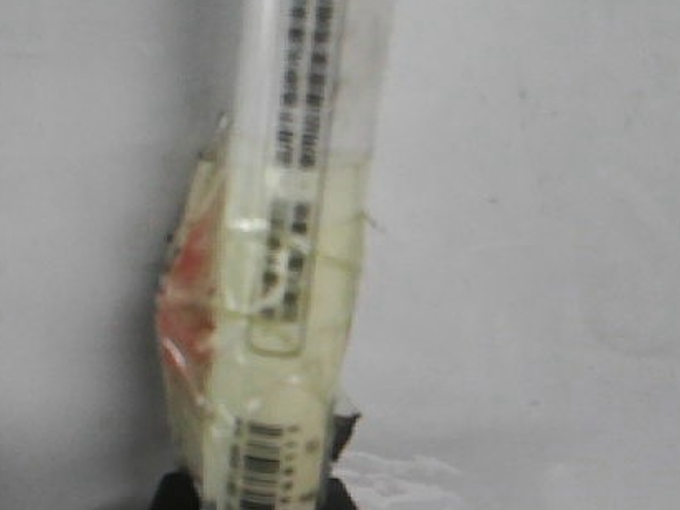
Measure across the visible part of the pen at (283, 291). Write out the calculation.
Real size ≈ 2.5 cm
Edges: (159, 276), (354, 301)
Apparent size = √((354 − 159)² + (301 − 276)²) = 197 px
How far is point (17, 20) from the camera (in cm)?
10.0
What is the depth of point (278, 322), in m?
0.091
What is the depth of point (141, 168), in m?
0.110
